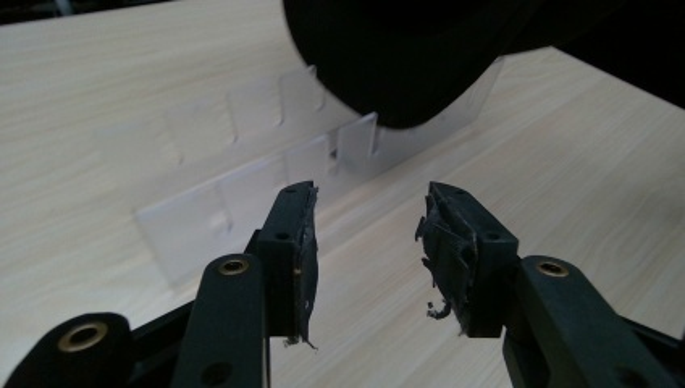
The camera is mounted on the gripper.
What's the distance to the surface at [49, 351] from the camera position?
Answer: About 5.1 centimetres.
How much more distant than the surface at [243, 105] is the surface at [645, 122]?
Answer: About 16.0 centimetres.
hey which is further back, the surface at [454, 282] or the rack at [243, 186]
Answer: The rack at [243, 186].
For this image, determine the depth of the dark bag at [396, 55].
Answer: About 20.8 centimetres.
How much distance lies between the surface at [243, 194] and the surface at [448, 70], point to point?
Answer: About 12.6 centimetres.
